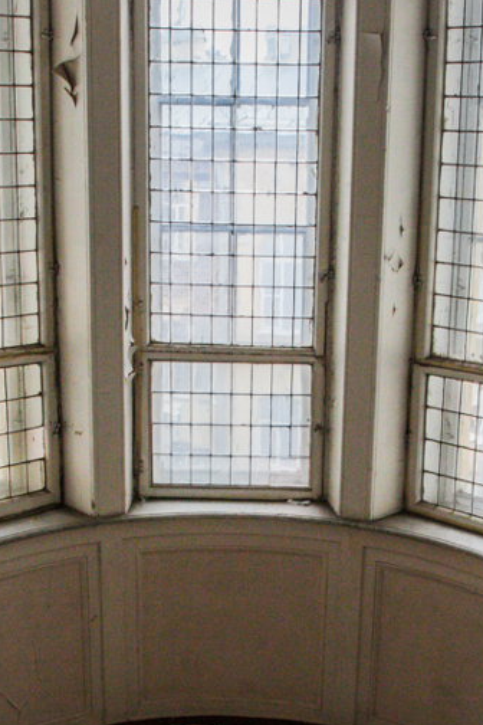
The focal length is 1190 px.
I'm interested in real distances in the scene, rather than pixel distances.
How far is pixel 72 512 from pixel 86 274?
51.5 inches

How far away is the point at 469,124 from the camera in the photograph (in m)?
6.06

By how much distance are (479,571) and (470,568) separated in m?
0.06

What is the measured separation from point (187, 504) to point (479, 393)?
170 cm

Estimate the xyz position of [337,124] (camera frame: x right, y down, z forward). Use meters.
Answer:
(0.49, -1.21, 6.29)

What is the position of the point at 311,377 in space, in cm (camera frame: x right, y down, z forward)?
(38, 9, 656)

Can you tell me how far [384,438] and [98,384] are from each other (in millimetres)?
1544

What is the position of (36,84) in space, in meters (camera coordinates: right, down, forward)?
(-1.02, -1.38, 6.08)

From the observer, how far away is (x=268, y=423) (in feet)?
21.8

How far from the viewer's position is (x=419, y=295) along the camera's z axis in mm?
6344

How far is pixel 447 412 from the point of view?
6.36 m

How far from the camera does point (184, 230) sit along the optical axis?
6.44 m

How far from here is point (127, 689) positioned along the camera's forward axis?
6.53m

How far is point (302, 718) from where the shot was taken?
21.6ft

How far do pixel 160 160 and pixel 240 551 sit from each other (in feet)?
7.04

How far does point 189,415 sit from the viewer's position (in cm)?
666

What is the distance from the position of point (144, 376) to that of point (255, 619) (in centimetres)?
149

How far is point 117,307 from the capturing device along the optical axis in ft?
20.2
